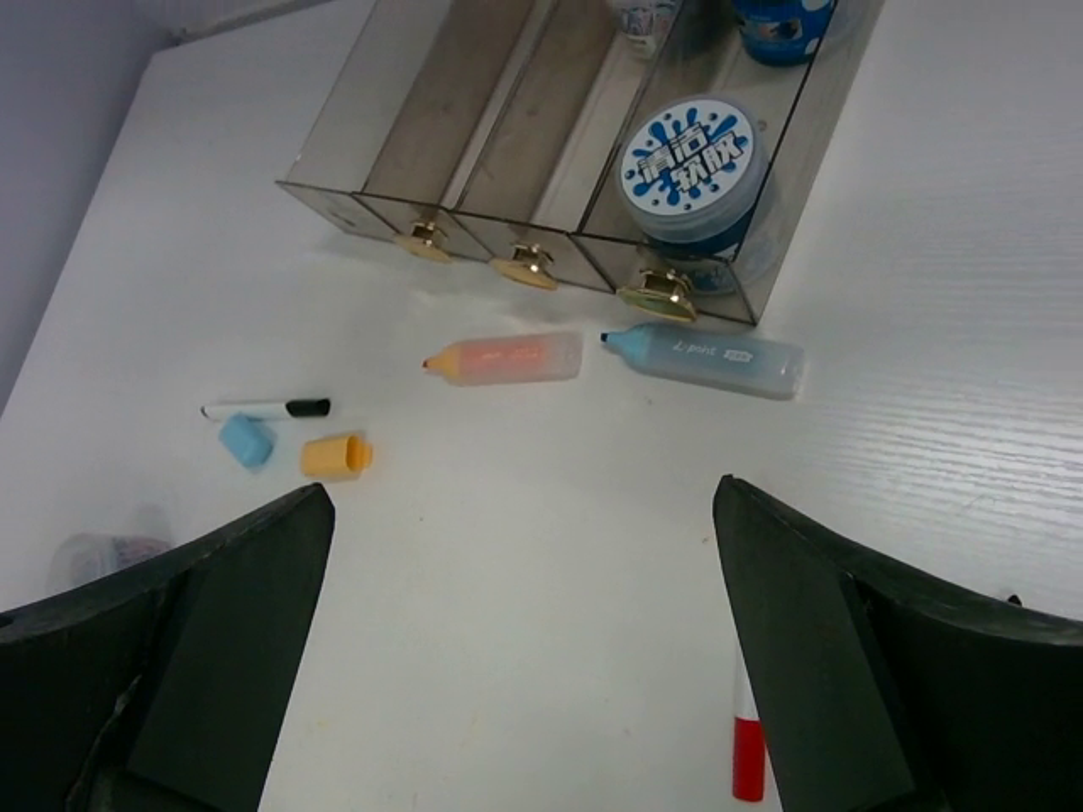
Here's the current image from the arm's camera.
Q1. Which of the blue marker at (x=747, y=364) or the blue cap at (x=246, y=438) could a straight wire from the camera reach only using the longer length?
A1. the blue cap

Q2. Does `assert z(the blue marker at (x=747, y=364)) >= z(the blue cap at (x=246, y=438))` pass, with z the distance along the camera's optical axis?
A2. no

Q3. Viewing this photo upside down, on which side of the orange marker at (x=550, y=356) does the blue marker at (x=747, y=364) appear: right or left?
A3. left

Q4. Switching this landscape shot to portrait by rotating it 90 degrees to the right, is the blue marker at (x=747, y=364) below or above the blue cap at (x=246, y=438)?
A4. below

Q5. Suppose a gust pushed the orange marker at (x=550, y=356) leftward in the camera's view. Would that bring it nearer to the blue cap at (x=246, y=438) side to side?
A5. yes

